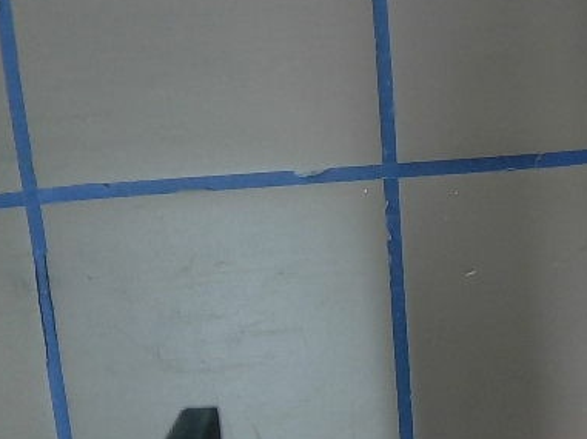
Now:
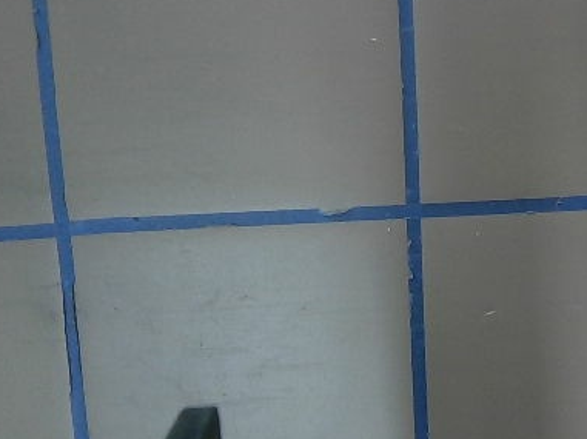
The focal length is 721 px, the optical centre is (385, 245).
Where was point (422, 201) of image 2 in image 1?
[399, 160]
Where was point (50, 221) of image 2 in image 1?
[18, 189]
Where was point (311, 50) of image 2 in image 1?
[281, 6]
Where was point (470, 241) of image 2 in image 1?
[449, 200]
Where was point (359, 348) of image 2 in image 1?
[339, 312]
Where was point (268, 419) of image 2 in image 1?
[249, 386]
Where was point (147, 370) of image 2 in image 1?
[124, 339]
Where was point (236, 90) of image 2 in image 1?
[204, 49]
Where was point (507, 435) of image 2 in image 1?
[491, 396]
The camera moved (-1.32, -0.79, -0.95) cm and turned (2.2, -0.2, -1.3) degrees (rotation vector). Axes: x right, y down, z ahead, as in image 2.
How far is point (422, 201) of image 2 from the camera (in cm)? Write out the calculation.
Match in image 1: (399, 160)
Lens distortion: small
With the camera's turn undone = (399, 160) rotated by (-2.2, 0.2, 1.3) degrees = (403, 188)
Disparity in x = 403 - 422 = -19 px
Pixels from centre = 403 - 385 = 18 px
Depth = (focal length · move right - pixels from centre · move ahead) / disparity = (721 · (-1.32) - 18 · (-0.95)) / (-19) = (-951.72 - (-17.1)) / (-19) = -934.62 / (-19) = 49.2 cm
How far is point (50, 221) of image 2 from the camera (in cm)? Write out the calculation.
Match in image 1: (18, 189)
Lens distortion: small
With the camera's turn undone = (18, 189) rotated by (-2.2, 0.2, 1.3) degrees = (23, 209)
Disparity in x = 23 - 50 = -27 px
Pixels from centre = 23 - 385 = -362 px
Depth = (focal length · move right - pixels from centre · move ahead) / disparity = (721 · (-1.32) - (-362) · (-0.95)) / (-27) = (-951.72 - 343.9) / (-27) = -1295.62 / (-27) = 48.0 cm
